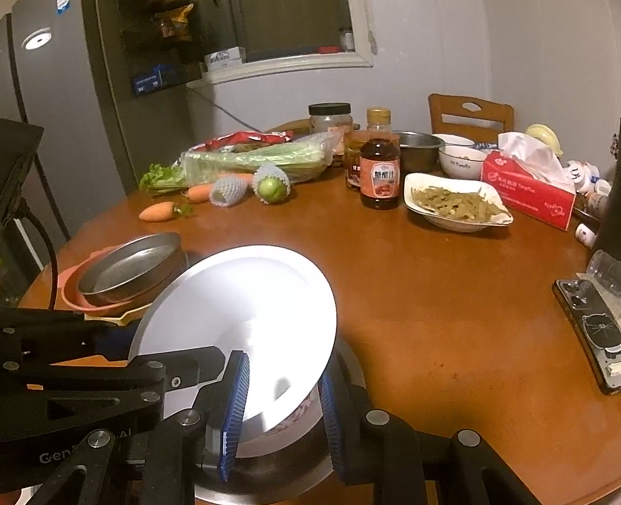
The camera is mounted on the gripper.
Q1. Is the point at (101, 310) less than 450 mm from the camera? (Y/N)
A1. Y

Q2. Determine whether the point at (424, 447) is positioned farther from the camera than the point at (238, 347). (Y/N)
A2. N

Q3. Along the viewing direction, how far away is the point at (276, 367)? Answer in a sentence.
A3. The distance between the camera and the point at (276, 367) comes out to 151 mm.

